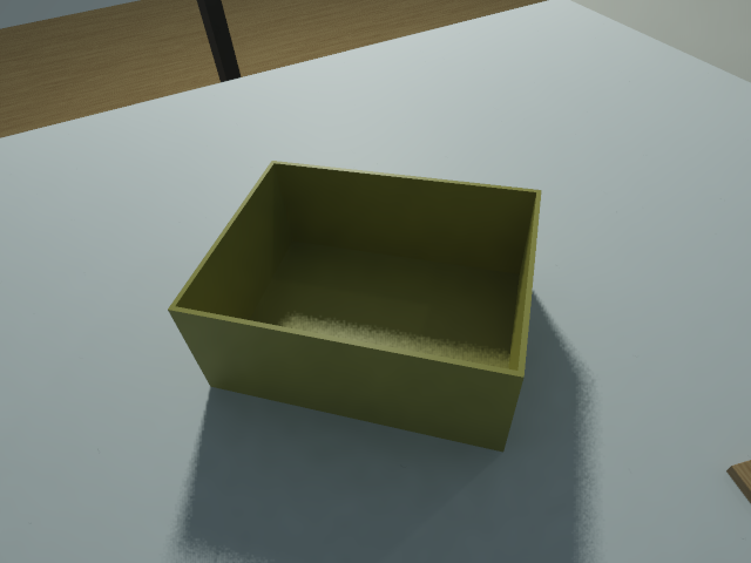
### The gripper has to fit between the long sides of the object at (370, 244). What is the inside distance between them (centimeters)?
18.4 cm.

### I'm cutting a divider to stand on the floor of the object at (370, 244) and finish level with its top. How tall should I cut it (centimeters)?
10.1 cm.

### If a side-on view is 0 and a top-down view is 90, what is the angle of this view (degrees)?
47 degrees.

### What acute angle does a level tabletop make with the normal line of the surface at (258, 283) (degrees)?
0 degrees.

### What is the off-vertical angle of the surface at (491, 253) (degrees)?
0 degrees.

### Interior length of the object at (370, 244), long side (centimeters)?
24.4 cm.

